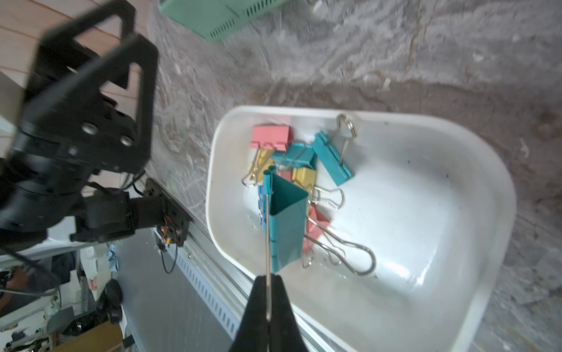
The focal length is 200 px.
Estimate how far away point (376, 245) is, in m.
0.191
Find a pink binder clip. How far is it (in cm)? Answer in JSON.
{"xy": [270, 137], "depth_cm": 23.7}
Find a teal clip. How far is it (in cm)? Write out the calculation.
Pixel: (299, 157)
Edges: (293, 167), (295, 142)
Apparent size = √((295 − 293)² + (167 − 142)²) = 25 px
Real size ≈ 2.7 cm
Distance = focal length × real size ÷ apparent size = 200 × 2.7 ÷ 25 = 21.6 cm
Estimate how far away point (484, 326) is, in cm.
14.9
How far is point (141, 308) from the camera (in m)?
0.567
